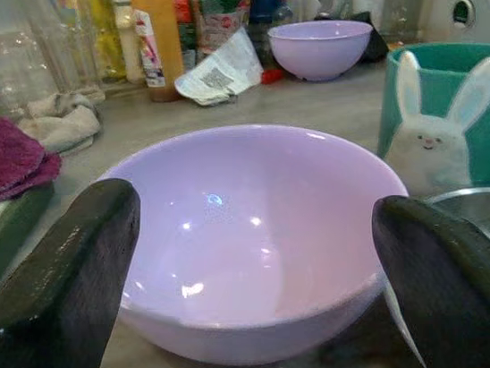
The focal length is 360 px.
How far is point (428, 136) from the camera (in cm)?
20.7
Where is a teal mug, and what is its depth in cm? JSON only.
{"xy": [450, 126], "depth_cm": 19.8}
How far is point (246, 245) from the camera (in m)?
0.212
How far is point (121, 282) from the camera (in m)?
0.086
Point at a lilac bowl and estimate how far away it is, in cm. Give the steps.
Pixel: (315, 50)
Opposite edges: (274, 53), (365, 48)
Apparent size = √((365 − 274)² + (53 − 48)²) = 91 px
Real size ≈ 12.3 cm
Depth = focal length × real size ÷ apparent size = 360 × 12.3 ÷ 91 = 48.7 cm
